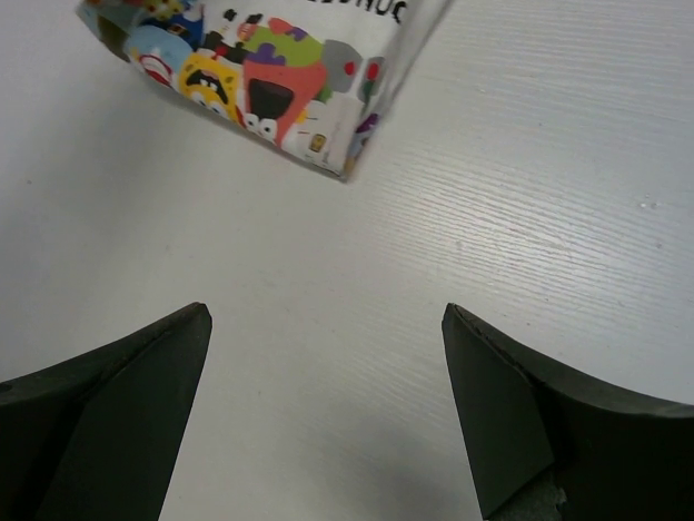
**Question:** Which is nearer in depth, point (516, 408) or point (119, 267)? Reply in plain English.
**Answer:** Point (516, 408) is nearer.

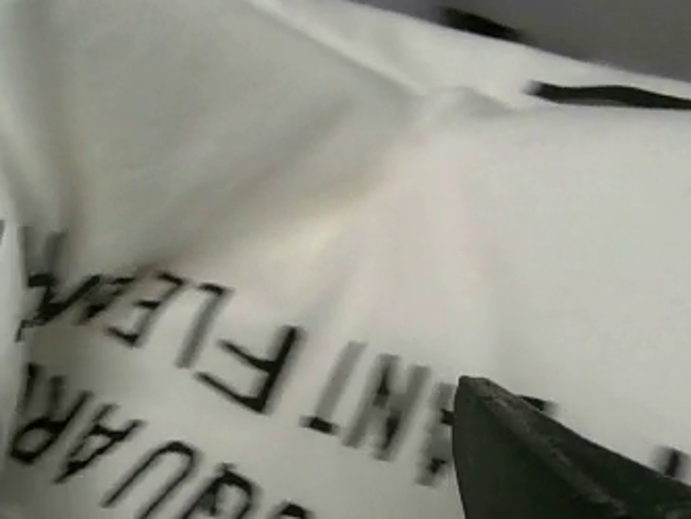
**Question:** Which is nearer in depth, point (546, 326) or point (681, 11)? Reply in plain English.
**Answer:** Point (546, 326) is nearer.

